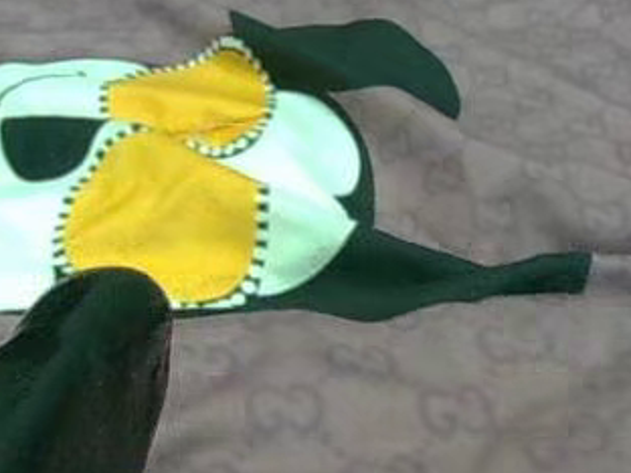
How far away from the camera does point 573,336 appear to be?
0.713 ft

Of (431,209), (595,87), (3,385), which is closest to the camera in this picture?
(3,385)

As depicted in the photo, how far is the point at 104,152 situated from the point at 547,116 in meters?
0.170

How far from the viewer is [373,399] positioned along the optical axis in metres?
0.190

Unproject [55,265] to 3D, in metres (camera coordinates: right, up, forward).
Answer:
(-0.078, -0.009, 0.257)

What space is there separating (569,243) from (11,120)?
20.5 cm

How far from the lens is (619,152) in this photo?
30.8 cm

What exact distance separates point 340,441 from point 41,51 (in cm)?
25.7

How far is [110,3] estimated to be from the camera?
39.8 centimetres

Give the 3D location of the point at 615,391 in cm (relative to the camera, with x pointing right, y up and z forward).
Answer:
(7.5, -3.9, 20.0)

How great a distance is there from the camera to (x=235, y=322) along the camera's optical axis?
0.710 feet

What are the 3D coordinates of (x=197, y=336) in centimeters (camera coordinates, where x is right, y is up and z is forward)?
(-2.9, -2.5, 20.7)

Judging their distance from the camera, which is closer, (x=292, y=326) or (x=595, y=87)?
(x=292, y=326)

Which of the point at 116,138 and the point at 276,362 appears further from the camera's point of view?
the point at 116,138

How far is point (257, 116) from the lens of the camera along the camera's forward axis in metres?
0.320

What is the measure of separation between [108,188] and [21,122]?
5.7 centimetres

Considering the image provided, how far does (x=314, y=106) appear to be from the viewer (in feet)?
1.071

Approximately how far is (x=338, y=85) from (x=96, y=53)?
0.359 feet

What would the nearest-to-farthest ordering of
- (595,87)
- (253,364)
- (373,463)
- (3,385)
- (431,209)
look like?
(3,385)
(373,463)
(253,364)
(431,209)
(595,87)

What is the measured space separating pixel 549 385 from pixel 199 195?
0.423 feet

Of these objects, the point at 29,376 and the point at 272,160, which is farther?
the point at 272,160

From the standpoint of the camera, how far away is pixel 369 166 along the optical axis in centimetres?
30.0

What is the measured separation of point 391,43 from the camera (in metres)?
0.368
